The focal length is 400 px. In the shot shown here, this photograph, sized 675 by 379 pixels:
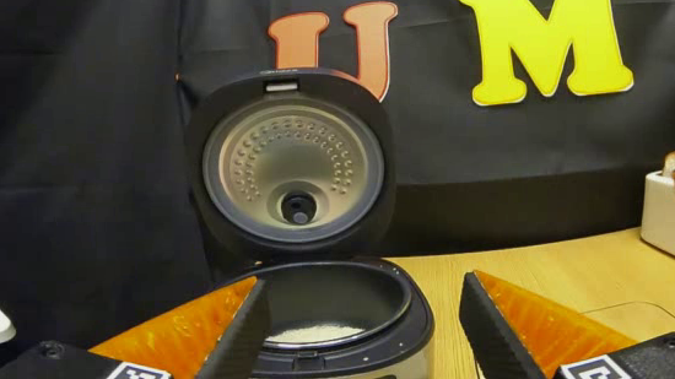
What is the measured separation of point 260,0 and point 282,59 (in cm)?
20.4

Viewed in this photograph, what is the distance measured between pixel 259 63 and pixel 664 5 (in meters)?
0.89

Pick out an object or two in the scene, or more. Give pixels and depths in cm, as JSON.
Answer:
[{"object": "rice cooker", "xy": [334, 355], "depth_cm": 24.9}]

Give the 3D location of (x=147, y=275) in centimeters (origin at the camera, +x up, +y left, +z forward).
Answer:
(-26.8, 48.0, 89.4)

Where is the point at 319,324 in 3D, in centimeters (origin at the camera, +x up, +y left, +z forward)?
(-18.8, 2.4, 45.0)

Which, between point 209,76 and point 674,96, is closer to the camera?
point 674,96

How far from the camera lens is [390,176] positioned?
15.63 inches

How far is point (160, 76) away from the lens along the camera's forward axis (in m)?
0.88

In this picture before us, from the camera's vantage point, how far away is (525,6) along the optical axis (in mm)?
597

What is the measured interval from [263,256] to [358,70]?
1.676 feet

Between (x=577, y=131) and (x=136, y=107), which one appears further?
(x=136, y=107)

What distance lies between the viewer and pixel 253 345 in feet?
0.43

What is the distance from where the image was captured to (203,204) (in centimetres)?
40.3

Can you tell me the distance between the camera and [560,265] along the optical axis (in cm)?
60.5

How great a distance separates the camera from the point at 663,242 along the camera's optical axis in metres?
0.51

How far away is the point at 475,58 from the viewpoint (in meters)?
0.67

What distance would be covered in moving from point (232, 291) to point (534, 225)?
0.72m

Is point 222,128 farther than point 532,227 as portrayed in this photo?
No
